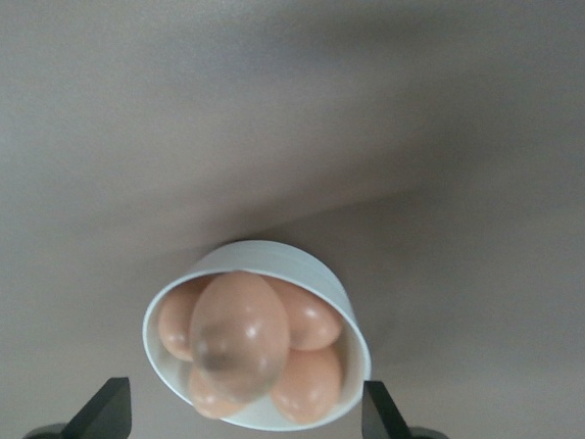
Input: Left or right of the claw is the white bowl at [309, 266]?
Output: Right.
Input: how far is the white bowl at [309, 266] off the gripper line vertically in the hand cam
Use m.
Output: Up: 0.046 meters.
Input: Forward distance along the gripper's axis, fingertips to the white bowl at [309, 266]? Use m.
Output: 0.037 meters.
